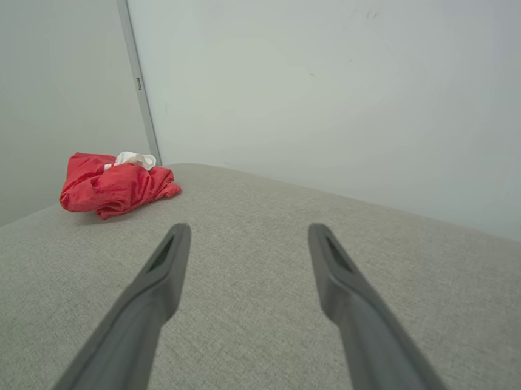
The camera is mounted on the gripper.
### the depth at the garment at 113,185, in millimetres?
395 mm

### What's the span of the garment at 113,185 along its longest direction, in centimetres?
15.6 cm

